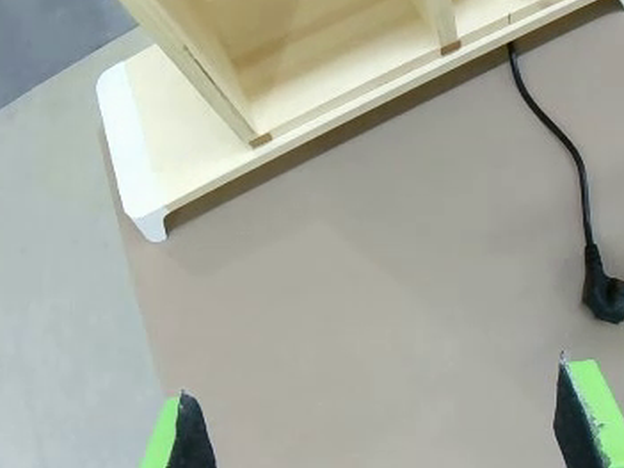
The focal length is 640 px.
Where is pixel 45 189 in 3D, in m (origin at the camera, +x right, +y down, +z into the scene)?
(-0.781, -0.126, 1.775)

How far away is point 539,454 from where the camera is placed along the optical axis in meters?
0.486

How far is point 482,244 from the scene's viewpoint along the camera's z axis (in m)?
0.556

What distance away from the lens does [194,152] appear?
60.4 centimetres

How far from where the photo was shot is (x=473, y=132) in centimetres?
59.1

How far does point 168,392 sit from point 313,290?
17.2 centimetres

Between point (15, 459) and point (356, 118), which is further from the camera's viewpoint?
point (15, 459)

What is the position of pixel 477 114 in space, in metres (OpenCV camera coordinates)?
(0.158, -0.113, 0.595)

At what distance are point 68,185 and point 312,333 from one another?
138.2cm

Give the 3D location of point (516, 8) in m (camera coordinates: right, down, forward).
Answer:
(0.186, -0.204, 0.541)

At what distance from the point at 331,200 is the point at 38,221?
1.390 meters

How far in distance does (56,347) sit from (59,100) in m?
0.776

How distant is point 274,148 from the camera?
583 millimetres

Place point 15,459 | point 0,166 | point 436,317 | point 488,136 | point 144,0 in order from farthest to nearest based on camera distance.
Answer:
point 0,166 → point 15,459 → point 488,136 → point 436,317 → point 144,0

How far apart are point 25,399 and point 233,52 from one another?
1342 mm

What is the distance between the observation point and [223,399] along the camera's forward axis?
1.903ft

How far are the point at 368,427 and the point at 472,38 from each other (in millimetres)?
357

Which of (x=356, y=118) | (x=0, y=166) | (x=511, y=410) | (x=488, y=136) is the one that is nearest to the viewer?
(x=511, y=410)

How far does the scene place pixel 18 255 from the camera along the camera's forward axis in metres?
1.729

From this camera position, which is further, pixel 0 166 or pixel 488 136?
pixel 0 166

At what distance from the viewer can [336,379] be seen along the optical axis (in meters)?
0.556

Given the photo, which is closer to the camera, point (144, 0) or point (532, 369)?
point (144, 0)

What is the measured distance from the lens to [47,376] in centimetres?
158.0
